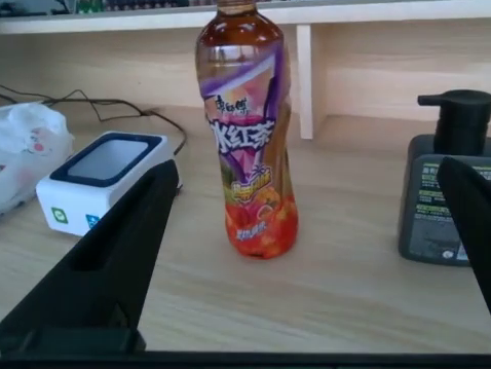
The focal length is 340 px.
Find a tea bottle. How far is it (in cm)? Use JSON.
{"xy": [249, 122], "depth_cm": 21.8}
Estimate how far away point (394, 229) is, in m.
0.319
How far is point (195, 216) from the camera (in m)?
0.355
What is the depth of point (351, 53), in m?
0.516
